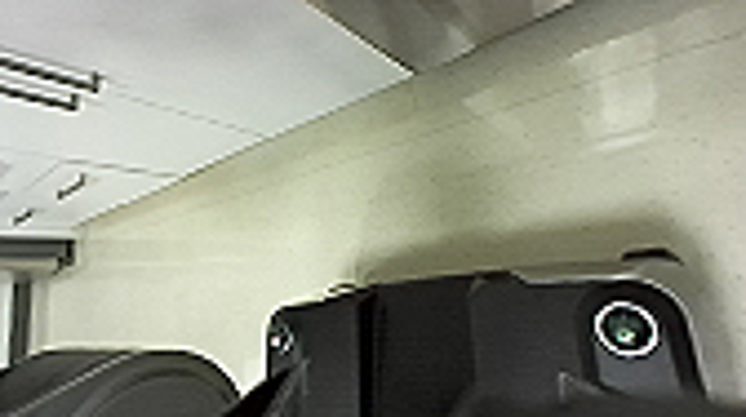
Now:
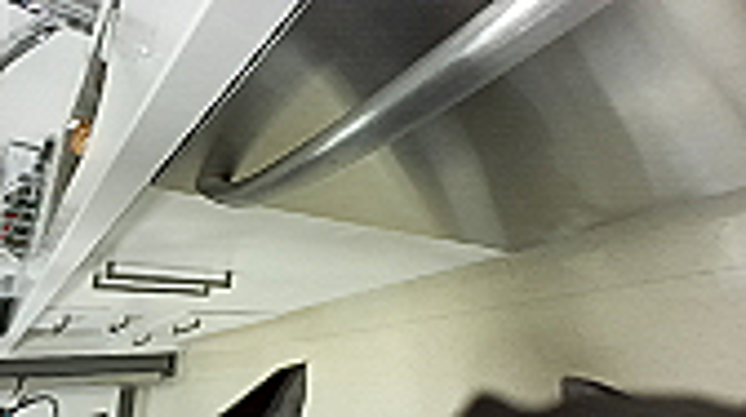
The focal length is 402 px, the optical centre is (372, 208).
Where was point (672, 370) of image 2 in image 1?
[550, 177]
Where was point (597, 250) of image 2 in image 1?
[498, 72]
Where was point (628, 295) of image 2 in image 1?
[521, 112]
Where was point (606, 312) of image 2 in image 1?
[499, 132]
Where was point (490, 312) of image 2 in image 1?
[393, 148]
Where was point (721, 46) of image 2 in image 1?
out of view
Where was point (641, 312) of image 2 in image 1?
[530, 128]
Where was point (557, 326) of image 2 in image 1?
[453, 151]
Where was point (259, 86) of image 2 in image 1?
out of view
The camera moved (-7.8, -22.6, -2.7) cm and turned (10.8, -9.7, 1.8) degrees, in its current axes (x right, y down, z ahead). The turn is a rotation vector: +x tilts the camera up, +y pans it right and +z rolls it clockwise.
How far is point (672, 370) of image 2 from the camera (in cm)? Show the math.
Same point in image 1: (550, 177)
Lens distortion: small
Without the rotation = (550, 177) rotated by (-10.8, 9.7, -1.8) degrees = (640, 247)
Disparity in y = 247 - 370 = -123 px
Pixels from centre = 247 - 208 = 39 px
Depth = (focal length × move down - pixels from centre × move ahead) / disparity = (402 × (-22.6) - 39 × (-2.7)) / (-123) = (-9085.2 - (-105.3)) / (-123) = -8979.9 / (-123) = 73.0 cm
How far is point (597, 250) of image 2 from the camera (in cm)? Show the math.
Same point in image 1: (498, 72)
Lens distortion: small
Without the rotation = (498, 72) rotated by (-10.8, 9.7, -1.8) degrees = (566, 141)
Disparity in y = 141 - 250 = -109 px
Pixels from centre = 141 - 208 = -67 px
Depth = (focal length × move down - pixels from centre × move ahead) / disparity = (402 × (-22.6) - (-67) × (-2.7)) / (-109) = (-9085.2 - 180.9) / (-109) = -9266.1 / (-109) = 85.0 cm
